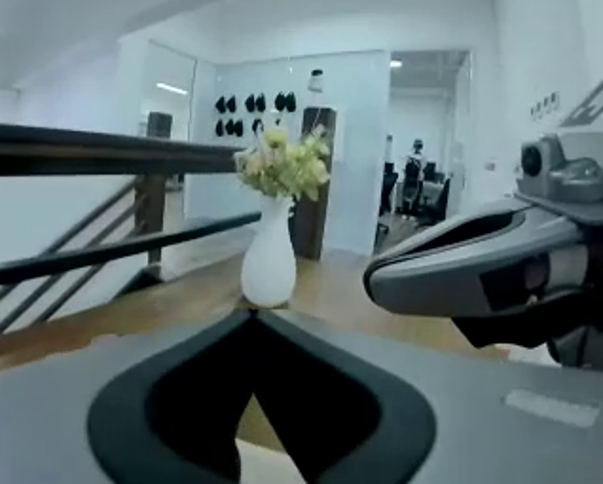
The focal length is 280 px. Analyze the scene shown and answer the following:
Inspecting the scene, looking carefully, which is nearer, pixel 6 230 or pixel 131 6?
pixel 6 230

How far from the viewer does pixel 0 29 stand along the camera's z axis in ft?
7.209

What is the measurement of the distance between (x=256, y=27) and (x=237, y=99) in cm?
106.7

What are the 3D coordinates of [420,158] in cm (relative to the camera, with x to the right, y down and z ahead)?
(217.0, -141.7, 491.2)

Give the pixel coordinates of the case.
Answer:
(277, 479)

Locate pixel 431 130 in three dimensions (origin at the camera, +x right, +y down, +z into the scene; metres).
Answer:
(2.447, -1.936, 4.851)

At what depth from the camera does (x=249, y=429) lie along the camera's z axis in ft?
0.925

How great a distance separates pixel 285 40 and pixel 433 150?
3342mm

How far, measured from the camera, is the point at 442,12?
2357mm

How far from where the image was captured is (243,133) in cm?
370.0

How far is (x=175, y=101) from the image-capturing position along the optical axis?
330.5 cm

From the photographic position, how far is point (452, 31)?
7.859 feet

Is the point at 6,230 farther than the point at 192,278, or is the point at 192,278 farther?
the point at 6,230

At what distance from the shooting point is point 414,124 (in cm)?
493.4

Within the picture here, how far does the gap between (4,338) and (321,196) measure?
4.516ft

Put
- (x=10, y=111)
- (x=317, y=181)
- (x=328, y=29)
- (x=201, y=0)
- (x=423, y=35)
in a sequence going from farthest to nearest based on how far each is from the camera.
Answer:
(x=10, y=111), (x=328, y=29), (x=423, y=35), (x=201, y=0), (x=317, y=181)

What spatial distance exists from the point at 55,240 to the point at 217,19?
12.027ft

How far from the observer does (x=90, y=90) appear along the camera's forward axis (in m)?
2.552
